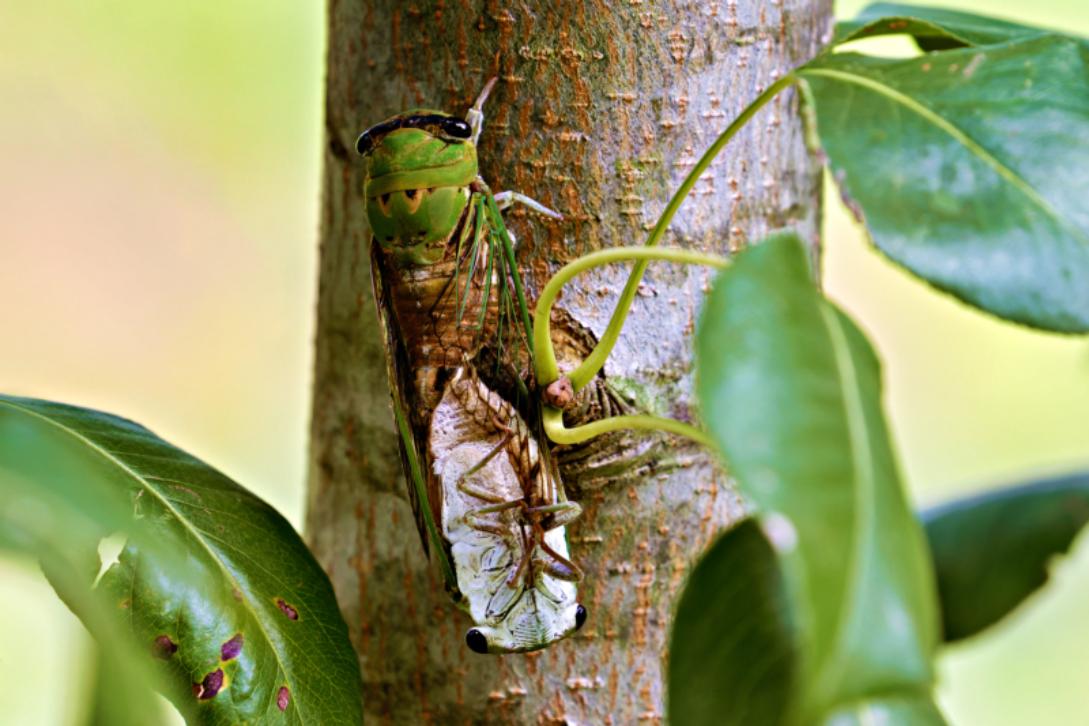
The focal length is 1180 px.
In the real world, how long is the mating cicada pair at pixel (449,394), in cm?
7.7
gripper aperture needed for the mating cicada pair at pixel (449,394), in cm?
2.0
